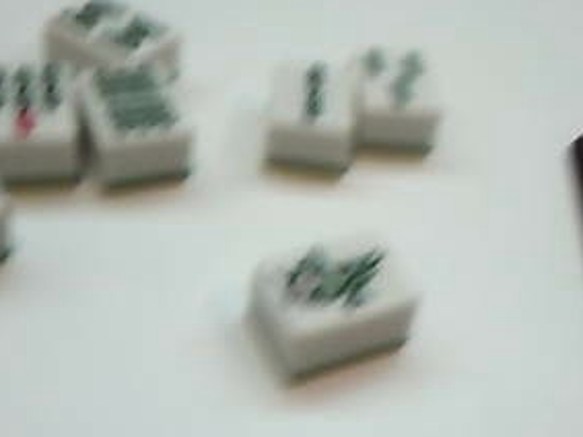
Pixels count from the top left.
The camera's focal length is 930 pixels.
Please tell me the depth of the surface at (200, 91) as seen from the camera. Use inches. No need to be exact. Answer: 15
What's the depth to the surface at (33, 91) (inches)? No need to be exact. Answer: 13
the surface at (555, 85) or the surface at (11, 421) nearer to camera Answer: surface at (11, 421)
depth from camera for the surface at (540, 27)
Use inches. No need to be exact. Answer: 19
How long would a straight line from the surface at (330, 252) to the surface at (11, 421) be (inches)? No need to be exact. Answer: 4
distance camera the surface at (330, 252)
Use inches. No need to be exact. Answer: 11
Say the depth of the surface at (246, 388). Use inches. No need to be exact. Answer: 11
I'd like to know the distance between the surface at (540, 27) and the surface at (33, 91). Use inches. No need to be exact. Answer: 10
